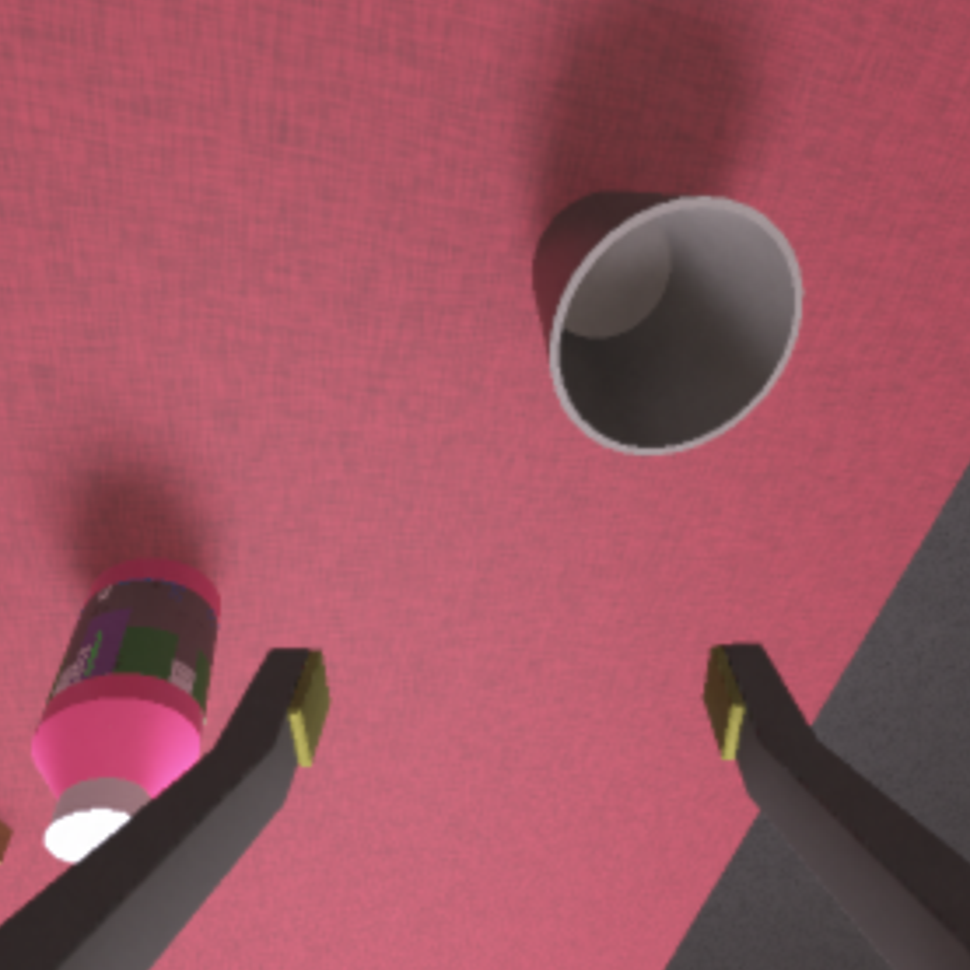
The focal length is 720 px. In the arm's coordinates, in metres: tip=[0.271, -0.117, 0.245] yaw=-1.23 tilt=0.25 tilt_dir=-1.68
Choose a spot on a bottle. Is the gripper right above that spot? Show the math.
Bottle: pixel (127, 698)
Where the gripper would land: (406, 312)
Error right in the picture ≈ -0.121 m
Error up in the picture ≈ -0.108 m
Picture right, in the arm's axes = (cos(yaw), sin(yaw)) = (cos(-1.23), sin(-1.23)) = (0.334, -0.942)
Picture up, in the arm's axes = (-sin(yaw), cos(yaw)) = (0.942, 0.334)
Move = error right × picture right + error up × picture up = -0.121 × (0.334, -0.942) + (-0.108) × (0.942, 0.334) = (-0.142, 0.078) m
Target = tip + move = (0.271, -0.117) + (-0.142, 0.078) = (0.129, -0.039) m
Length of the move = √((-0.142)² + 0.078²) = 0.162 m
Lined up (within 0.02 m)? 0.162 ≥ 0.02, so no
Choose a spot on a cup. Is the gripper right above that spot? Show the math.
Cup: pixel (663, 316)
Where the gripper would land: (406, 312)
Error right in the picture ≈ 0.109 m
Error up in the picture ≈ -0.006 m
Picture right, in the arm's axes = (cos(yaw), sin(yaw)) = (cos(-1.23), sin(-1.23)) = (0.334, -0.942)
Picture up, in the arm's axes = (-sin(yaw), cos(yaw)) = (0.942, 0.334)
Move = error right × picture right + error up × picture up = 0.109 × (0.334, -0.942) + (-0.006) × (0.942, 0.334) = (0.031, -0.105) m
Target = tip + move = (0.271, -0.117) + (0.031, -0.105) = (0.302, -0.222) m
Length of the move = √(0.031² + (-0.105)²) = 0.109 m
Lined up (within 0.02 m)? 0.109 ≥ 0.02, so no
